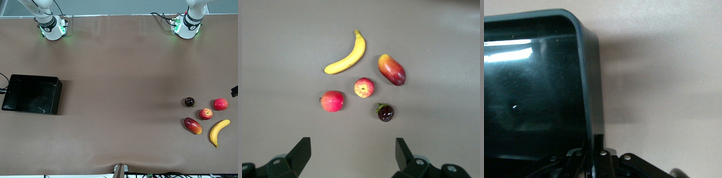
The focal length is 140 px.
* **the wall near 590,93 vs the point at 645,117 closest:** The wall near 590,93
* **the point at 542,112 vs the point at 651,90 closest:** The point at 651,90
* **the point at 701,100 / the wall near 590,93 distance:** 16.1 cm
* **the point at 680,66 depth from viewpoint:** 18.3 cm
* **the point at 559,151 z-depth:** 26.0 cm
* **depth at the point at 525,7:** 19.0 cm
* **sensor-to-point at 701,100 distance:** 19.4 cm
